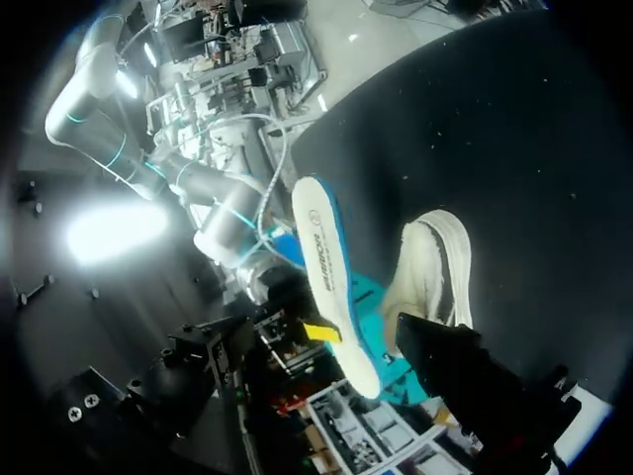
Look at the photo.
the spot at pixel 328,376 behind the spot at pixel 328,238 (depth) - 84.4 inches.
